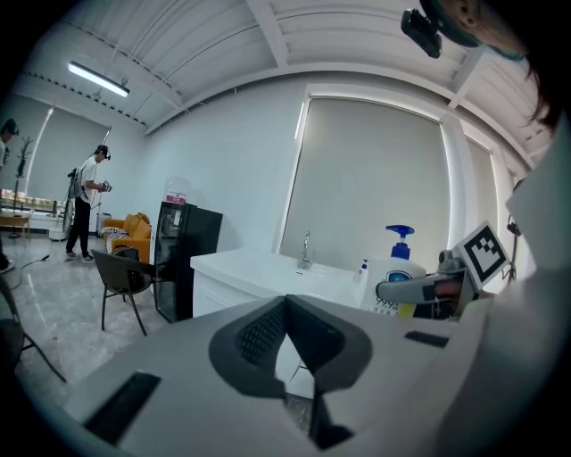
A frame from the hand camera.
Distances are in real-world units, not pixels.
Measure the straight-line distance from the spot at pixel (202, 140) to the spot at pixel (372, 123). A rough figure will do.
1950 millimeters
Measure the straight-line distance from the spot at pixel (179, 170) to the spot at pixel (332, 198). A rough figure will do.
1897 millimeters
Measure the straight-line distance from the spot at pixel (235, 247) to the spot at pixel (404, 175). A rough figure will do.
1653 millimeters
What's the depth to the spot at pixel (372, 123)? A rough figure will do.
1023 millimeters
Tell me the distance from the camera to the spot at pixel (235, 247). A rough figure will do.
1108 millimeters
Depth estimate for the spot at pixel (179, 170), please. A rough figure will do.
1429 millimeters
